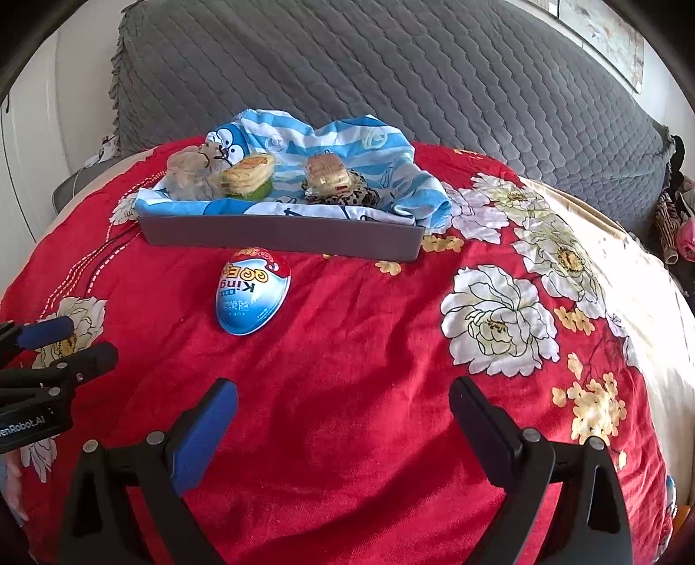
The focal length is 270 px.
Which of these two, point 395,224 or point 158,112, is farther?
point 158,112

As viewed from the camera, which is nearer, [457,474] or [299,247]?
[457,474]

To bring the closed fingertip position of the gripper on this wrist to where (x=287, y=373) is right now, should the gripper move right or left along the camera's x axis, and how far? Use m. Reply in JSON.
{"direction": "left", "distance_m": 0.036}

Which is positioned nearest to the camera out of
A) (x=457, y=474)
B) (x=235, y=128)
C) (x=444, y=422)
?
(x=457, y=474)

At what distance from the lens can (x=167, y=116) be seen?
1.537ft

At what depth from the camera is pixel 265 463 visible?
11.7cm

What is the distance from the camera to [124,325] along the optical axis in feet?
0.56

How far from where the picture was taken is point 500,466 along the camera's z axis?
0.198ft

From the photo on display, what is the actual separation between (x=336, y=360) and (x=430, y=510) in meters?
0.10

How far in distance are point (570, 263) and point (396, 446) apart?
0.29m

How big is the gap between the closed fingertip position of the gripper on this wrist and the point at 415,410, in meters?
0.05

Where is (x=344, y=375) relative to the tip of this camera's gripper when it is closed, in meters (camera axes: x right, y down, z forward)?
(-0.002, 0.006, 0.026)

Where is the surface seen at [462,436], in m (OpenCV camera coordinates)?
(0.067, 0.076, 0.129)

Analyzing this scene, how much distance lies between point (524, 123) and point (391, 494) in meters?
0.81

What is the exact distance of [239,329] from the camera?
0.523 ft

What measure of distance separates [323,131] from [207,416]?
39.3 centimetres

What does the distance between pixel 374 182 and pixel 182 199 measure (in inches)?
9.28

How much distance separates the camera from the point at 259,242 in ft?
0.76

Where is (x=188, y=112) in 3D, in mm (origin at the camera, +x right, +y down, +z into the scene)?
(-414, -504, 476)

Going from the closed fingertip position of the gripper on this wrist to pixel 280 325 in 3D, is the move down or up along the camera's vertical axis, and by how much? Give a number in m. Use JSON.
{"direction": "up", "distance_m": 0.022}

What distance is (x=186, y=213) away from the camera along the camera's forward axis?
0.695 ft

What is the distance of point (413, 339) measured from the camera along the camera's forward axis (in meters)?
0.17

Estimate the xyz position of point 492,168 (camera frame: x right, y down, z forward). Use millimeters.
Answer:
(272, -250, 393)

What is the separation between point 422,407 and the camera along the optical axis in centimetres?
14.4

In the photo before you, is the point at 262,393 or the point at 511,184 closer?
the point at 262,393

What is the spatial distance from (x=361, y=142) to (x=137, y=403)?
38.5 centimetres

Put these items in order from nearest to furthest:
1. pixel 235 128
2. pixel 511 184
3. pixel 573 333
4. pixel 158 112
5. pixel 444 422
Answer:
1. pixel 444 422
2. pixel 573 333
3. pixel 235 128
4. pixel 511 184
5. pixel 158 112
